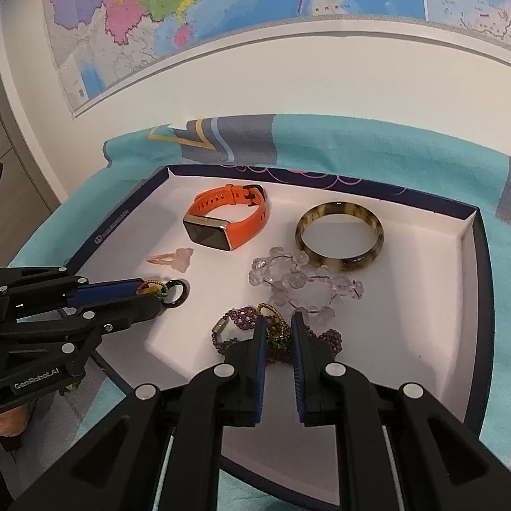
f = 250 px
teleop here, will the orange smartwatch fit between the pads at 2.8 cm open? Write 1 for yes and 0 for no.
0
How far is the pink clip from where the picture was taken in cm?
approximately 18.2 cm
Give me the depth of the orange smartwatch. [cm]
approximately 17.6 cm
